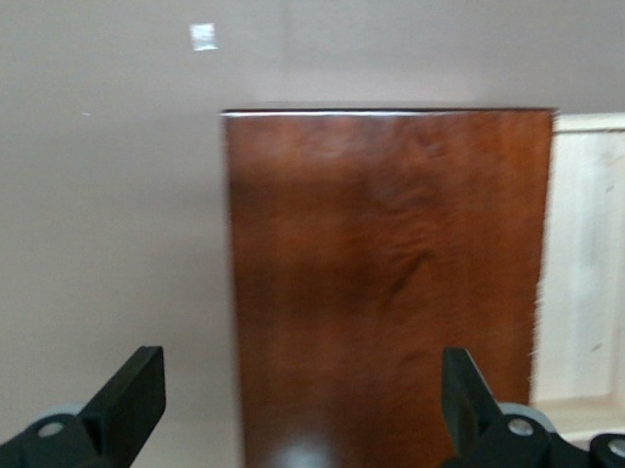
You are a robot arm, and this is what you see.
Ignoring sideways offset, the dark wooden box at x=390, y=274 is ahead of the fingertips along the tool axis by 21.4 centimeters.
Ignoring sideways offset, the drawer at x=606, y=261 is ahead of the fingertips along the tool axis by 32.2 centimeters.
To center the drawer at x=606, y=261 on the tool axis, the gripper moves 29.3 centimeters to the right and 5.0 centimeters down.
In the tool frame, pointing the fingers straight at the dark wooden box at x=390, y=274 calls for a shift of 5.5 centimeters to the right and 3.2 centimeters down.
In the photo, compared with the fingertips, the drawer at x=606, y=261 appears higher.
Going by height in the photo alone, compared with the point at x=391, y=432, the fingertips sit higher.
